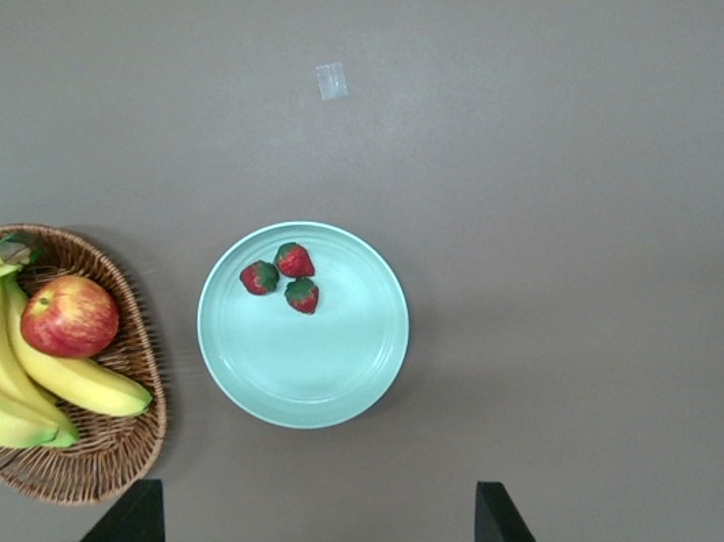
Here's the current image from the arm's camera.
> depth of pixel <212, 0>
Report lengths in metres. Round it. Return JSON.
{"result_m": 0.48}
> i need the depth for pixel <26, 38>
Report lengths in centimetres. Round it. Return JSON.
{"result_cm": 48}
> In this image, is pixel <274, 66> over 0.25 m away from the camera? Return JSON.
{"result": true}
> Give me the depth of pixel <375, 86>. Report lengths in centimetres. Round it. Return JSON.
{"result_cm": 49}
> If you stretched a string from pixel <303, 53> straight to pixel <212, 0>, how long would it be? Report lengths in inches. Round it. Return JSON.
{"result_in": 4}
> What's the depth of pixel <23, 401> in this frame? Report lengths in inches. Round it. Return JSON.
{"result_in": 18}
